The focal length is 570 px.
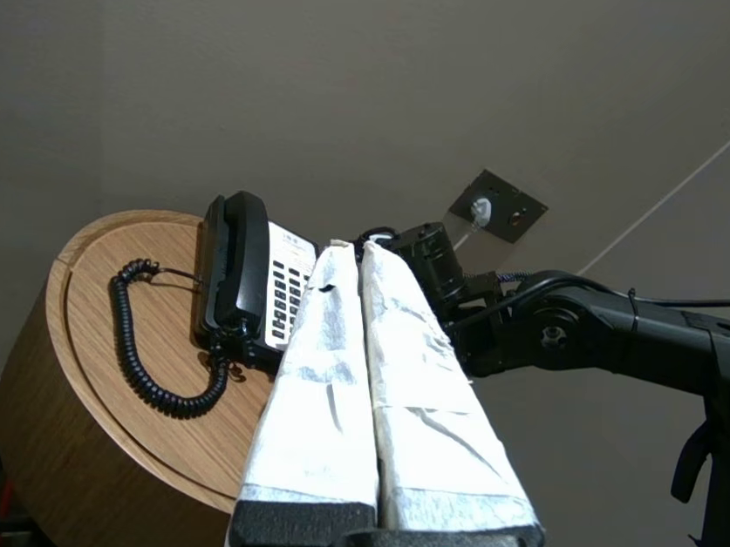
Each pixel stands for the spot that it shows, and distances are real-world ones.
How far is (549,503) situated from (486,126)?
0.706 meters

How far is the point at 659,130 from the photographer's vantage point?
993mm

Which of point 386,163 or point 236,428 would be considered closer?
point 236,428

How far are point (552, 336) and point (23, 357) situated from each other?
1.432ft

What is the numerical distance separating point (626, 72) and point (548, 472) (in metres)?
0.718

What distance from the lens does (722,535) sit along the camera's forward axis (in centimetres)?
42.5

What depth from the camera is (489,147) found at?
91.2 centimetres

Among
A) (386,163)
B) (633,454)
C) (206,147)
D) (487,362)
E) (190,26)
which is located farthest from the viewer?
(633,454)

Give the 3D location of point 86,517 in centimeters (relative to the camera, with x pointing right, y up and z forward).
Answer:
(-22.9, -20.2, 43.9)

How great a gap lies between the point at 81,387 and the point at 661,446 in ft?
3.031

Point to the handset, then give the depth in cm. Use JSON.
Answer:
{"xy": [237, 264], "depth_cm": 57.5}

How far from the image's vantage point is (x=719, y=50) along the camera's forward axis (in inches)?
35.92

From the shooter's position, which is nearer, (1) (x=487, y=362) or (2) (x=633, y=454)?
(1) (x=487, y=362)

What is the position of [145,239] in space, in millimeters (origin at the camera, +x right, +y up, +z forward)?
(-245, 39, 611)

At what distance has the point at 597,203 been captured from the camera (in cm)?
108.0

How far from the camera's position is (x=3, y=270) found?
2.619ft

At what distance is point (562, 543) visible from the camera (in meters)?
1.053

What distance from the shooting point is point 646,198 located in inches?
43.57
